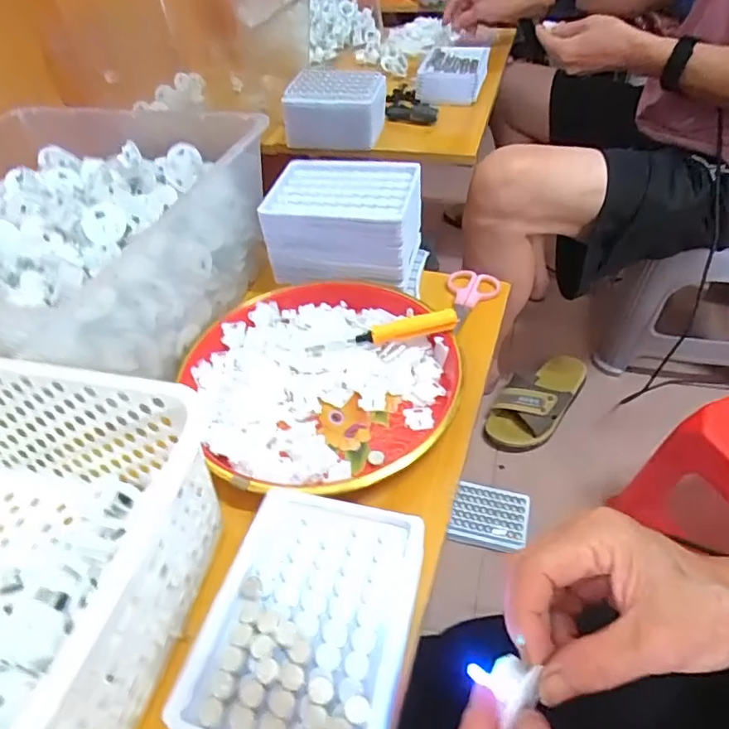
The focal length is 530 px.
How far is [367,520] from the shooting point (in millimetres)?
314

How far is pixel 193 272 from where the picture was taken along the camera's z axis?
43.0 cm

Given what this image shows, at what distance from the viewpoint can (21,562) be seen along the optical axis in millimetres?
332

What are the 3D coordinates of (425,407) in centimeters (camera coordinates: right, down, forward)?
(4.7, 3.3, 40.9)

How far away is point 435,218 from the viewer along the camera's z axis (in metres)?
1.559

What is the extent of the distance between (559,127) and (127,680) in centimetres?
125.9

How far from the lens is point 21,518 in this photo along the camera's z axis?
14.42 inches

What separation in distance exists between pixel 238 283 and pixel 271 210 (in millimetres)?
83

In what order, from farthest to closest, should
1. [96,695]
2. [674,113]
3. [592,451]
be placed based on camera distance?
1. [592,451]
2. [674,113]
3. [96,695]

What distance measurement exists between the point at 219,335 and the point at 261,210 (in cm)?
11.5

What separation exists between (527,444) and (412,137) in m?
0.555

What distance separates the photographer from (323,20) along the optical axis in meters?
0.949

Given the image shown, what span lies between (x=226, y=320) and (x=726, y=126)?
2.389ft

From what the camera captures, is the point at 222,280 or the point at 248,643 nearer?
the point at 248,643

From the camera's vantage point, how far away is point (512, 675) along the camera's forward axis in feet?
0.748

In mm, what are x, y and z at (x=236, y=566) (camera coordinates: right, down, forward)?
(-72, 113, 295)

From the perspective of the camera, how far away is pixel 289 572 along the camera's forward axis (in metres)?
0.293

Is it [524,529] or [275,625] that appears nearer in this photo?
[275,625]

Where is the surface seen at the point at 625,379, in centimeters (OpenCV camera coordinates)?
(52.6, 3.1, 106.7)

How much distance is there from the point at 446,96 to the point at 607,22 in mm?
238

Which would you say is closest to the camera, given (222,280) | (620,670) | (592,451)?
(620,670)

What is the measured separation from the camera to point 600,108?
1092mm

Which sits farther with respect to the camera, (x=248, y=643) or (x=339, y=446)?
(x=339, y=446)
